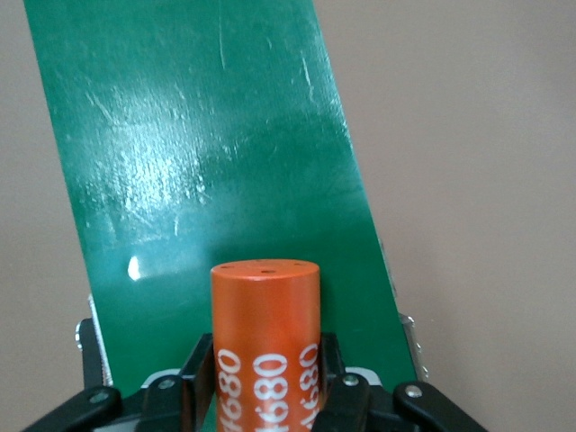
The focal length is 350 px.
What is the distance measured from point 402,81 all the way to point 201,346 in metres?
0.241

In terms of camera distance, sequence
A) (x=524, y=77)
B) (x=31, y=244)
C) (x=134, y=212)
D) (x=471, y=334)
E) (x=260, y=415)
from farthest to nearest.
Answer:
(x=524, y=77) > (x=471, y=334) > (x=31, y=244) > (x=134, y=212) > (x=260, y=415)

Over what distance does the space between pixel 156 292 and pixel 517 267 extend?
0.850 ft

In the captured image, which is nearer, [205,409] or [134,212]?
[205,409]

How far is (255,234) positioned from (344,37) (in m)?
0.186

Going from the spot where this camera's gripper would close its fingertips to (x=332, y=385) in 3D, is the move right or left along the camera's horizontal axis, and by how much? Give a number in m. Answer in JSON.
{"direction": "right", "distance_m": 0.024}

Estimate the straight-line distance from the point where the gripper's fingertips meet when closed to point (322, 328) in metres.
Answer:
0.032

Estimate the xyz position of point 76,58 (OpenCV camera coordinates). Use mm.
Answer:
(-112, -84, 180)

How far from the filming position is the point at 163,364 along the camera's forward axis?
174 mm

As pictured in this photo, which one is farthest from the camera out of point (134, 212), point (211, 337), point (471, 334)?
point (471, 334)

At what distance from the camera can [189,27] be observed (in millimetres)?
187

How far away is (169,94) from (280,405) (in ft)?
0.515

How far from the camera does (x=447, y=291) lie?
0.852ft

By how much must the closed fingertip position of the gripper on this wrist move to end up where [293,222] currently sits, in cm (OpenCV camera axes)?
(1.2, -6.1, 1.9)

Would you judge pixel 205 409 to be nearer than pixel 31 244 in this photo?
Yes

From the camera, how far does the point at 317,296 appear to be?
13.8 cm

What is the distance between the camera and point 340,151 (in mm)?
187

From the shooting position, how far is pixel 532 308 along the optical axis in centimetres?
26.4

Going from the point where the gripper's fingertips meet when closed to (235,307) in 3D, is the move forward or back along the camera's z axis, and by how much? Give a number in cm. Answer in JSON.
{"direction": "back", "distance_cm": 3.9}

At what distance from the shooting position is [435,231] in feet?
0.864

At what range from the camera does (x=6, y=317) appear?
23.2cm

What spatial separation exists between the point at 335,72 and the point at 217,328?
21.5 cm

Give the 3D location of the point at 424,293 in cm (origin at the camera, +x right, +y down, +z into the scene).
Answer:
(9.9, 5.5, 25.8)

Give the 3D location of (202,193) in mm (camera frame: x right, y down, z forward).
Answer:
(-46, -14, 180)

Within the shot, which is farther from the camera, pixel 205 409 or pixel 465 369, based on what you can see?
pixel 465 369

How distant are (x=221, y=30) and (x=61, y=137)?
0.330 feet

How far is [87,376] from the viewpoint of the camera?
0.192 meters
